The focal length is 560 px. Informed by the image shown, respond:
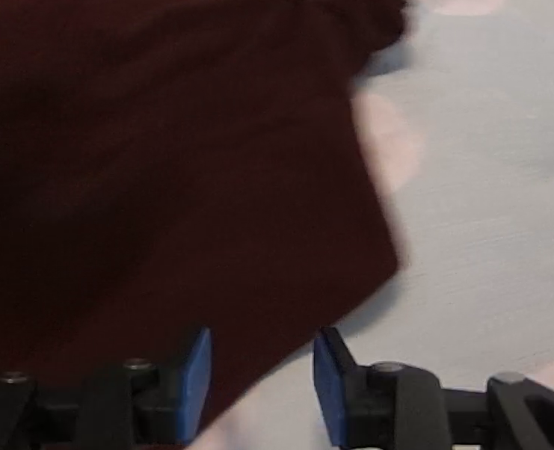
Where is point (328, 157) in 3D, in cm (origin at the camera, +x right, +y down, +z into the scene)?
(2.2, -2.9, 23.7)

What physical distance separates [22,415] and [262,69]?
0.715 feet

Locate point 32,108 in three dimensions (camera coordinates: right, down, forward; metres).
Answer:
(-0.125, -0.059, 0.261)

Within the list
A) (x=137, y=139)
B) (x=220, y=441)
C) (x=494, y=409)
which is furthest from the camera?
(x=137, y=139)

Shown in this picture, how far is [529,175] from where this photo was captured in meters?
0.269

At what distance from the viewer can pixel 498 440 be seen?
0.077m

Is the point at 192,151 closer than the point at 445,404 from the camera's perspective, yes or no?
No

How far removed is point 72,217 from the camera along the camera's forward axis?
236 mm

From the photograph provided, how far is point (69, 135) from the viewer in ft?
0.835

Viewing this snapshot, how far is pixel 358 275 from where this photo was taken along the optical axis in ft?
0.716

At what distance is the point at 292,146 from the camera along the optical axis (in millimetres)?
241

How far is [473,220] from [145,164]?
6.16 inches

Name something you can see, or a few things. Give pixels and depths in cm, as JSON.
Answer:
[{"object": "dark red shirt", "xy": [33, 122], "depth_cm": 25.7}]

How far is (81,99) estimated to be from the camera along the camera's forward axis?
0.862 feet

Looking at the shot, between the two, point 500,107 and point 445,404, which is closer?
point 445,404

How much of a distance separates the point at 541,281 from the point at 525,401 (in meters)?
0.188

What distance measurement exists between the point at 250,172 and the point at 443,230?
95 mm

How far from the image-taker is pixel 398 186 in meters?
0.262
